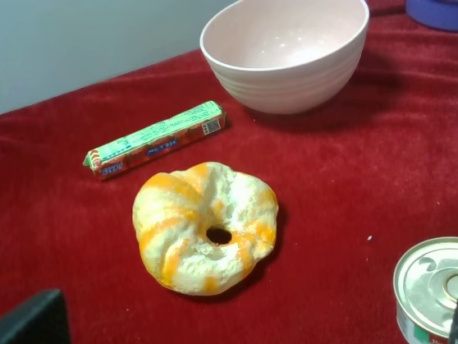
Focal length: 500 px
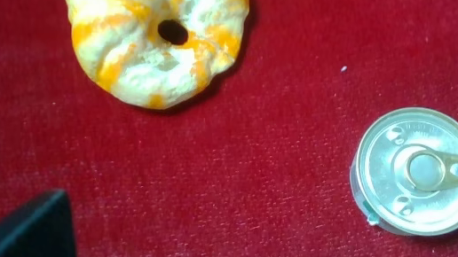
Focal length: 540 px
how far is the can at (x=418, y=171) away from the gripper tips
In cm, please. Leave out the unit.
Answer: 16.9
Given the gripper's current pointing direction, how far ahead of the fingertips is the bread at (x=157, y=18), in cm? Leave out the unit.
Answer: 20.2
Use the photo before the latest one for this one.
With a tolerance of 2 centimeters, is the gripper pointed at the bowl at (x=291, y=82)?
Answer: no
